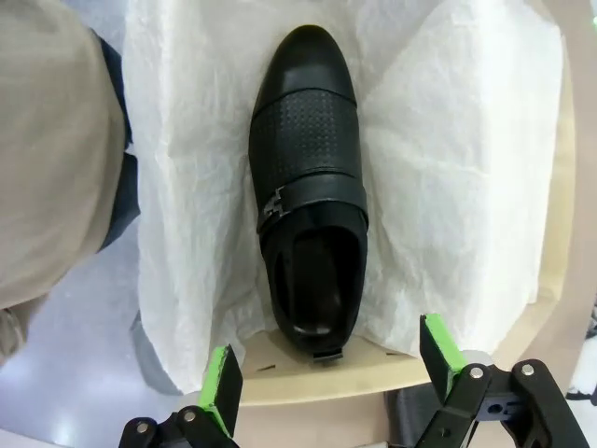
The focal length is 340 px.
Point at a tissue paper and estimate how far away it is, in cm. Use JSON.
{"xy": [448, 168], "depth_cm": 22.1}
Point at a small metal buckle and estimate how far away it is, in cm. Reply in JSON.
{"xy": [272, 204], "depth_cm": 22.8}
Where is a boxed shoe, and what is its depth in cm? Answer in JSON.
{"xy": [308, 187], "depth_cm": 22.0}
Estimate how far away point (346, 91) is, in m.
0.244
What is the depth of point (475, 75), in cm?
19.0
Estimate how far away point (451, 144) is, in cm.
21.6
